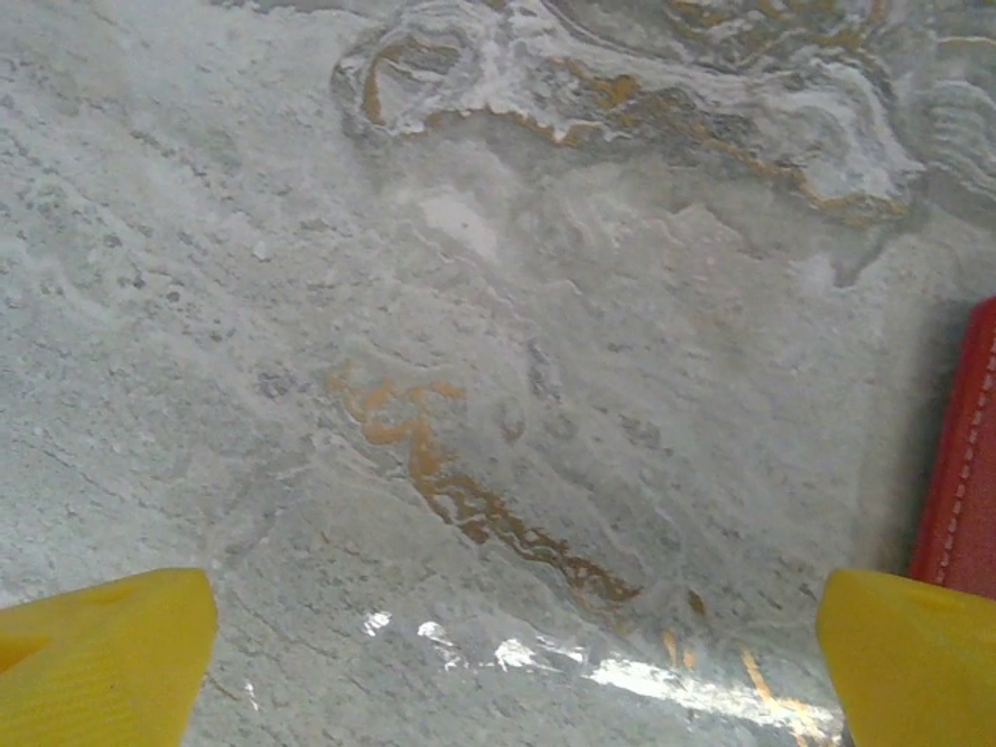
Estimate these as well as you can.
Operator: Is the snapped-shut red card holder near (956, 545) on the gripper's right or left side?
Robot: Right
